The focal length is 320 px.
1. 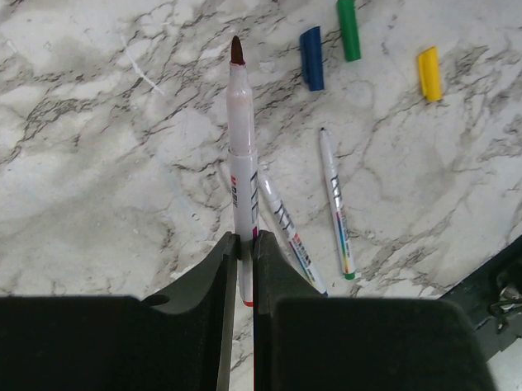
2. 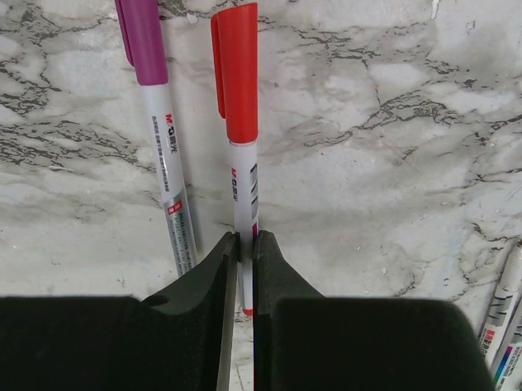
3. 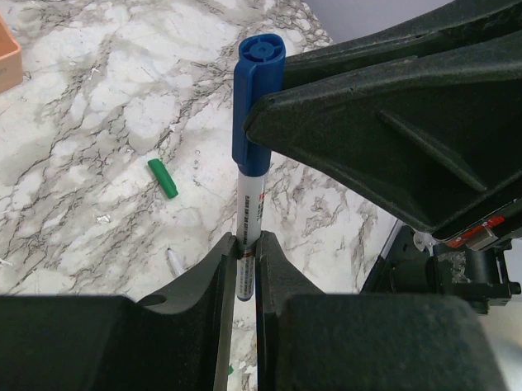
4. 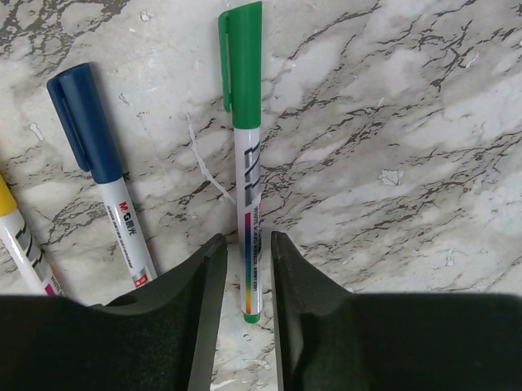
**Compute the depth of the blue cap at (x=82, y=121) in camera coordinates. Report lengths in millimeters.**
112 mm

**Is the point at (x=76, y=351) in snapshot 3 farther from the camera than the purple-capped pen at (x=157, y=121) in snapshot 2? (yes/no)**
no

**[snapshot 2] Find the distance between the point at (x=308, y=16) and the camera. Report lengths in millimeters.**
118 mm

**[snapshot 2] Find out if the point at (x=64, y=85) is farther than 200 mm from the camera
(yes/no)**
no

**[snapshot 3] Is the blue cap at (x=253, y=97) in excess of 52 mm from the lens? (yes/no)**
yes

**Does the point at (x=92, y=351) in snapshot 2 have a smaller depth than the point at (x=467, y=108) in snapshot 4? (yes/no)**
yes

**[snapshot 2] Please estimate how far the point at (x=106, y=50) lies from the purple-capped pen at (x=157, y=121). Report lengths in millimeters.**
31 mm

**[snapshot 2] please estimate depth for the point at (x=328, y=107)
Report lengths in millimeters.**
133 mm

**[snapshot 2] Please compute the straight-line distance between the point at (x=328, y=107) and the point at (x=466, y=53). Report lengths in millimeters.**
58 mm

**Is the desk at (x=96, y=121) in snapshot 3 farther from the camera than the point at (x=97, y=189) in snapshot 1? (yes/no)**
yes

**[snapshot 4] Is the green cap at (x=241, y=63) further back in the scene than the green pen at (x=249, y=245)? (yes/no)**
no

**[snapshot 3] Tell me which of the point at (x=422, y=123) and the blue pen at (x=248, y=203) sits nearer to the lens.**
the point at (x=422, y=123)

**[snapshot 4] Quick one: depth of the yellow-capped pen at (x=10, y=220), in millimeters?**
126 mm

